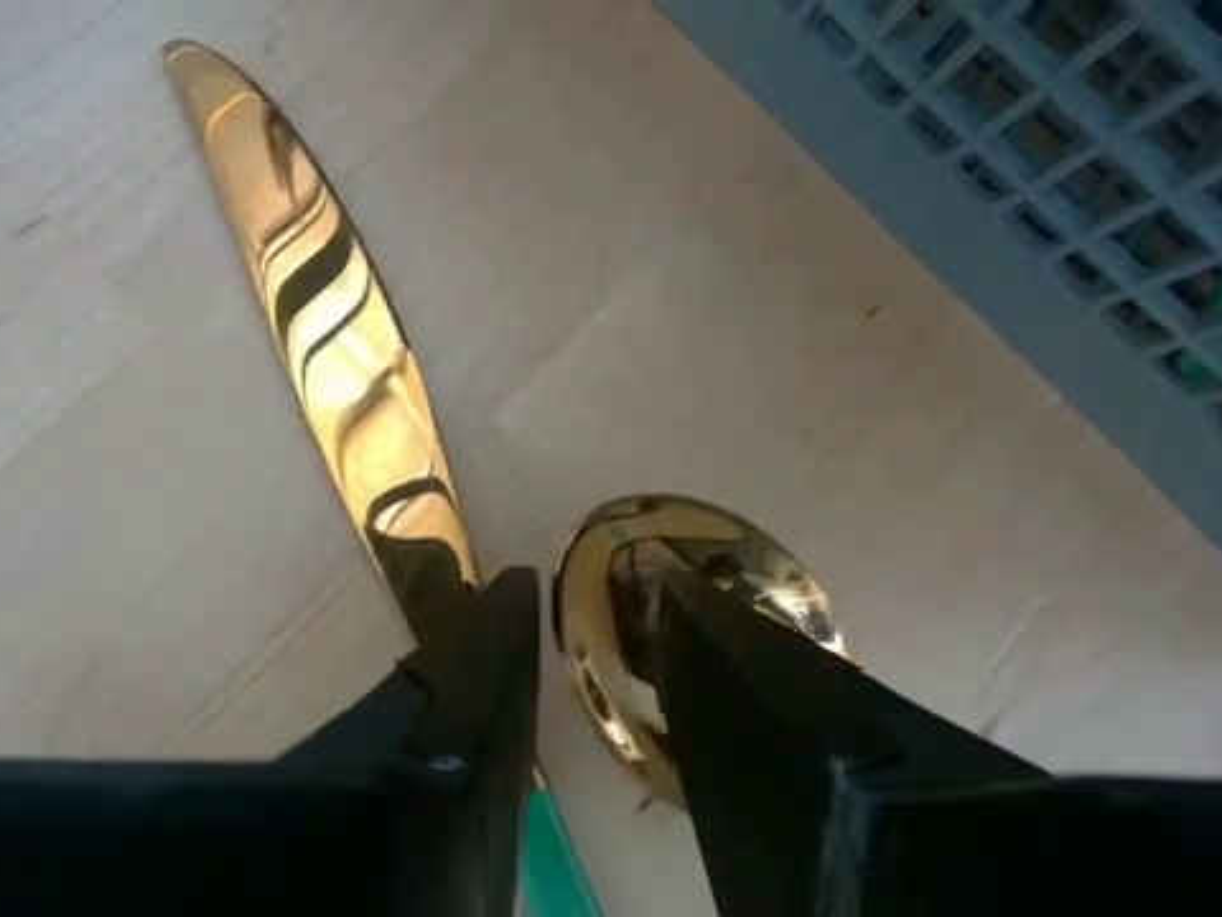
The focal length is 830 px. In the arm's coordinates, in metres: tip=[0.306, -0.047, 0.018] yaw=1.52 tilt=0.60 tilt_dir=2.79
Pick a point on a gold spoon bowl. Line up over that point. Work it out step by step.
Gold spoon bowl: at (637, 566)
Going straight down, the gripper lands at: (543, 616)
Error right in the picture ≈ 0.014 m
Error up in the picture ≈ 0.008 m
Picture right, in the arm's axes = (cos(yaw), sin(yaw)) = (cos(1.52), sin(1.52)) = (0.051, 0.999)
Picture up, in the arm's axes = (-sin(yaw), cos(yaw)) = (-0.999, 0.051)
Move = error right · picture right + error up · picture up = 0.014 · (0.051, 0.999) + 0.008 · (-0.999, 0.051) = (-0.007, 0.014) m
Target = tip + move = (0.306, -0.047) + (-0.007, 0.014) = (0.299, -0.033) m
Length of the move = √((-0.007)² + 0.014²) = 0.016 m
Lined up to begin with (within 0.02 m)? 0.016 < 0.02, so yes
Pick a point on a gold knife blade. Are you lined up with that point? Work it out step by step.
Gold knife blade: at (311, 306)
Going straight down, the gripper lands at: (543, 616)
Error right in the picture ≈ -0.036 m
Error up in the picture ≈ 0.046 m
Picture right, in the arm's axes = (cos(yaw), sin(yaw)) = (cos(1.52), sin(1.52)) = (0.051, 0.999)
Picture up, in the arm's axes = (-sin(yaw), cos(yaw)) = (-0.999, 0.051)
Move = error right · picture right + error up · picture up = -0.036 · (0.051, 0.999) + 0.046 · (-0.999, 0.051) = (-0.048, -0.034) m
Target = tip + move = (0.306, -0.047) + (-0.048, -0.034) = (0.258, -0.081) m
Length of the move = √((-0.048)² + (-0.034)²) = 0.059 m
Lined up (within 0.02 m)? 0.059 ≥ 0.02, so no
